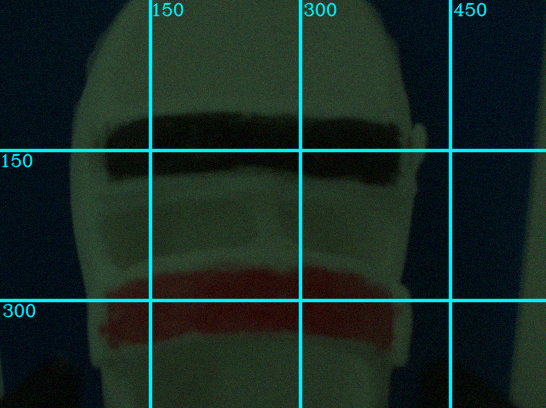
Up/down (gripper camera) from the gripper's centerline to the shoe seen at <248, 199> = Up.
